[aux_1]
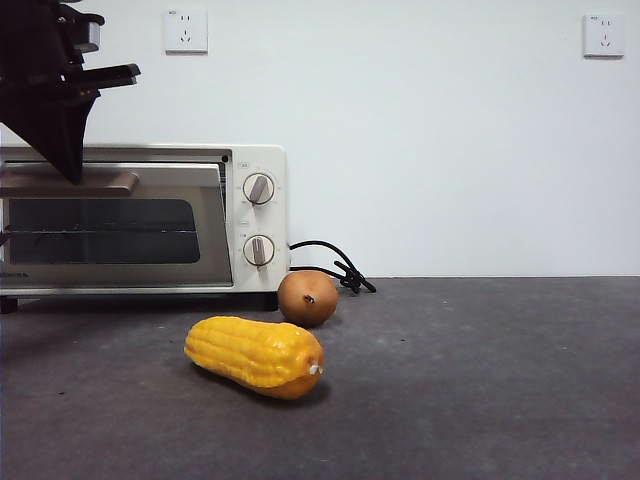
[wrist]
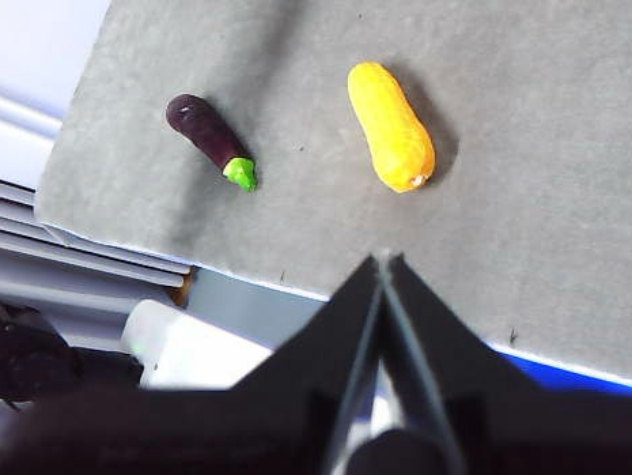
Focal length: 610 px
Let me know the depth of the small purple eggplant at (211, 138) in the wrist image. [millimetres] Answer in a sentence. I'd estimate 611 millimetres.
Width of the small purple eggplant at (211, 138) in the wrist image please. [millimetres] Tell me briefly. Just about 40 millimetres.
